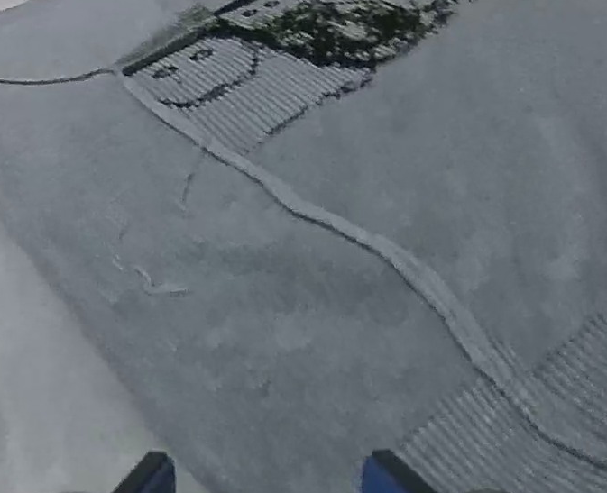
Taking depth into account, the point at (440, 193) and the point at (317, 232) are 2.0 inches apart.
The point at (571, 492) is at a depth of 6.2 inches.
The nearer to the camera, of the point at (317, 232) and the point at (215, 438), is the point at (215, 438).
From the viewpoint of this photo, the point at (24, 140) is 12.8 inches away.
The 3D distance between the point at (17, 454) and the point at (556, 155) comes to 9.0 inches.
The estimated distance from the point at (215, 438) to the point at (24, 140) is 8.4 inches.
The camera sees the point at (440, 193) at a depth of 9.9 inches.
